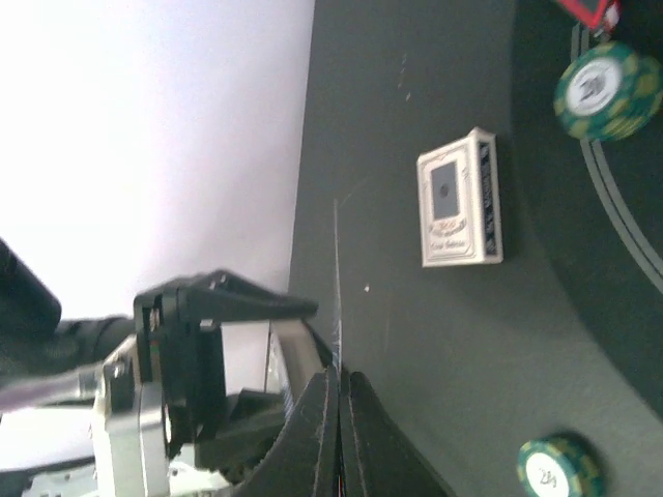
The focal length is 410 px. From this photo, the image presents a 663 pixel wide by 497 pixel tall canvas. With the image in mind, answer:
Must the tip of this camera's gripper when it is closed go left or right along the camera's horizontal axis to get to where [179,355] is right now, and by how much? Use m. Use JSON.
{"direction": "left", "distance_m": 0.087}

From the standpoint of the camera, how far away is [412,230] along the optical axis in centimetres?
37.1

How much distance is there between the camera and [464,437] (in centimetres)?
31.2

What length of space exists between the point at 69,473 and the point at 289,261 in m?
0.44

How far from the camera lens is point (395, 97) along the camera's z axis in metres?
0.40

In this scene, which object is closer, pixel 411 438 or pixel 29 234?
pixel 411 438

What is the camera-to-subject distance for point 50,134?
0.56m

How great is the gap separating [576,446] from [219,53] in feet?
2.09

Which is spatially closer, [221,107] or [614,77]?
[614,77]

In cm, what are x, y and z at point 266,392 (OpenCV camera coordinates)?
(-4.3, 10.1, 28.6)

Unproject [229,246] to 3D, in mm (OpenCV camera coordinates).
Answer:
(-170, -5, 704)

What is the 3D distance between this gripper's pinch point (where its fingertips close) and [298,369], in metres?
0.12

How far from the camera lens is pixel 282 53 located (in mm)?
643

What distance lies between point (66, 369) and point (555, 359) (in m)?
0.30

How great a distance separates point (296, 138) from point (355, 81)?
23.6 cm

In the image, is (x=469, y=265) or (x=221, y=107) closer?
(x=469, y=265)

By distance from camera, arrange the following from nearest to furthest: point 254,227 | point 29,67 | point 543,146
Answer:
point 543,146, point 29,67, point 254,227

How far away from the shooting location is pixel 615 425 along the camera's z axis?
211 mm

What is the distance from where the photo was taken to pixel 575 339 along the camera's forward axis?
23.0 centimetres

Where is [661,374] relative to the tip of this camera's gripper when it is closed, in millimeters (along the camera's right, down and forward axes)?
(156, 26, 95)

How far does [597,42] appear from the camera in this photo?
0.22m

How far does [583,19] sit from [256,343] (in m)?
0.71

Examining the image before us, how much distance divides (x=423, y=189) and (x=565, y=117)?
0.409 feet

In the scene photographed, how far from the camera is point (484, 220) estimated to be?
274mm

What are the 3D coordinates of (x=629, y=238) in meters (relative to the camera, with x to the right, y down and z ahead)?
(0.153, -0.006, 0.202)

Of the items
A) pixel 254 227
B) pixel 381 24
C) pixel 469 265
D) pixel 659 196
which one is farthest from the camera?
pixel 254 227

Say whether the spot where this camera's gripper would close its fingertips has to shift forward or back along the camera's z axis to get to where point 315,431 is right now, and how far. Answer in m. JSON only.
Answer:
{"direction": "back", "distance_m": 0.033}
